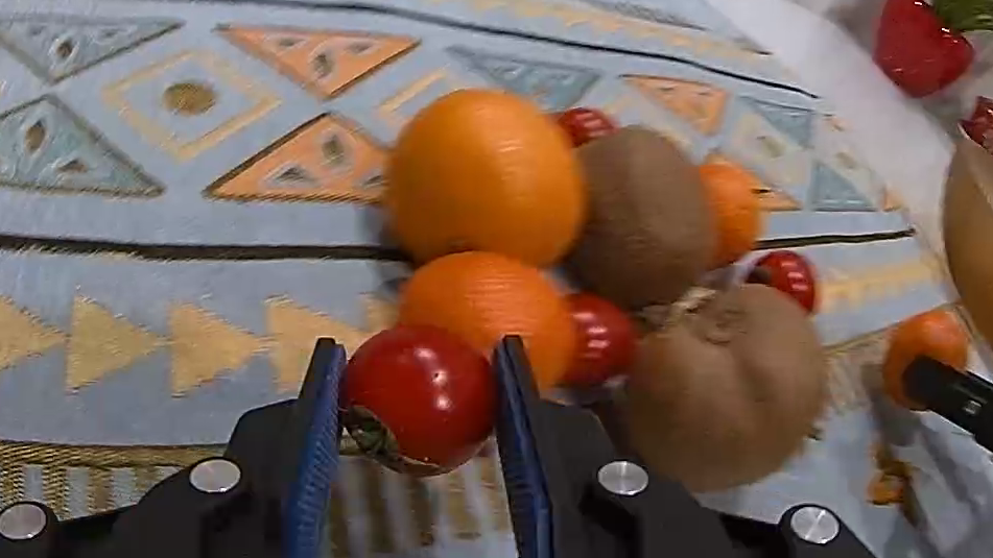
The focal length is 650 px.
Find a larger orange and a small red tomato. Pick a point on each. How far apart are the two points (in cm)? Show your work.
Larger orange: pixel (480, 173), depth ≈ 16.5 cm
Small red tomato: pixel (417, 394), depth ≈ 10.5 cm
Difference across the image ≈ 4.3 cm
Depth difference = 16.5 - 10.5 = 6.0 cm
Distance = √(difference across the image² + depth difference²) = √(4.3² + 6.0²) = 7.4 cm
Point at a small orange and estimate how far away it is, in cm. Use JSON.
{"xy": [480, 295], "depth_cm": 14.4}
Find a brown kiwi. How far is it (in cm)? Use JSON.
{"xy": [643, 248], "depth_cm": 18.9}
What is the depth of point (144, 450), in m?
0.130
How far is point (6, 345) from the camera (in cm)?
13.3
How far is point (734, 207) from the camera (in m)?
0.220
